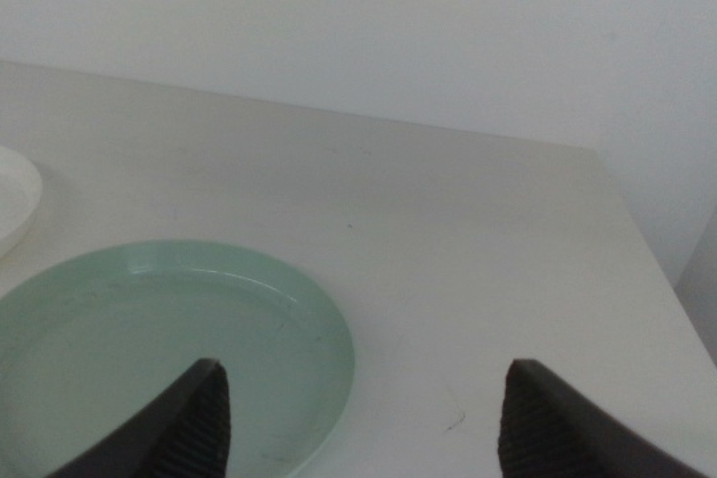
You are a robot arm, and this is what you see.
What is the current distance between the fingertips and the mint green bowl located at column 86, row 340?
9.7 in away.

